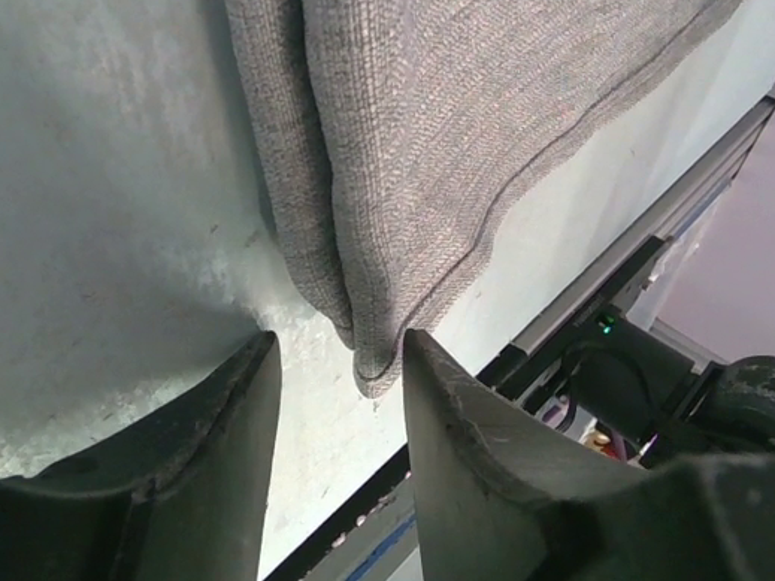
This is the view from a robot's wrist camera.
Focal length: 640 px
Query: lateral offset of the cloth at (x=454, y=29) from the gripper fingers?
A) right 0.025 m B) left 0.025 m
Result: A
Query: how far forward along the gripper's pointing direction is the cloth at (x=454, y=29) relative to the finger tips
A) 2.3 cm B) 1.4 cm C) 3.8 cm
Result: C
